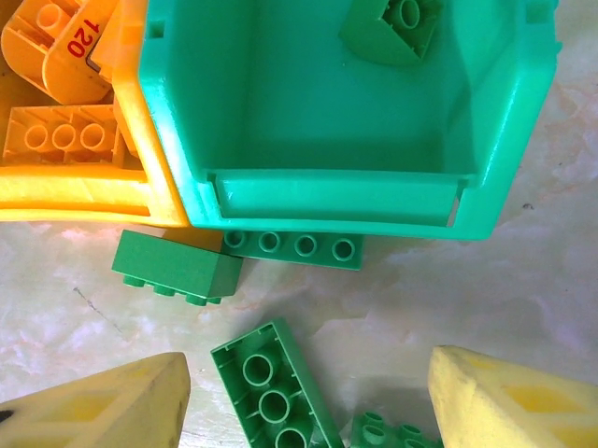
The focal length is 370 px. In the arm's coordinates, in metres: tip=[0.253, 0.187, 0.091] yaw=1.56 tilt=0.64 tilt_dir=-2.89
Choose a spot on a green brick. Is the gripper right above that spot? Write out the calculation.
Green brick: pixel (271, 386)
Where the gripper would land: (341, 332)
Offset right in the image ≈ -0.028 m
Offset up in the image ≈ -0.020 m
Image right, in the arm's axes = (cos(yaw), sin(yaw)) = (cos(1.56), sin(1.56)) = (0.011, 1.000)
Image up, in the arm's axes = (-sin(yaw), cos(yaw)) = (-1.000, 0.011)
Move = offset right * image right + offset up * image up = -0.028 * (0.011, 1.000) + (-0.020) * (-1.000, 0.011) = (0.020, -0.028) m
New position = tip + move = (0.253, 0.187) + (0.020, -0.028) = (0.273, 0.159) m
Length of the move = sqrt(0.020^2 + (-0.028)^2) = 0.034 m
Lined up (within 0.02 m)? 0.034 >= 0.02, so no
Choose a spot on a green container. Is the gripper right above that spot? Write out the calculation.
Green container: pixel (290, 133)
Where the gripper would land: (341, 332)
Offset right in the image ≈ -0.021 m
Offset up in the image ≈ 0.099 m
Image right, in the arm's axes = (cos(yaw), sin(yaw)) = (cos(1.56), sin(1.56)) = (0.011, 1.000)
Image up, in the arm's axes = (-sin(yaw), cos(yaw)) = (-1.000, 0.011)
Move = offset right * image right + offset up * image up = -0.021 * (0.011, 1.000) + 0.099 * (-1.000, 0.011) = (-0.099, -0.020) m
New position = tip + move = (0.253, 0.187) + (-0.099, -0.020) = (0.154, 0.167) m
Length of the move = sqrt((-0.099)^2 + (-0.020)^2) = 0.101 m
Lined up (within 0.02 m)? 0.101 >= 0.02, so no
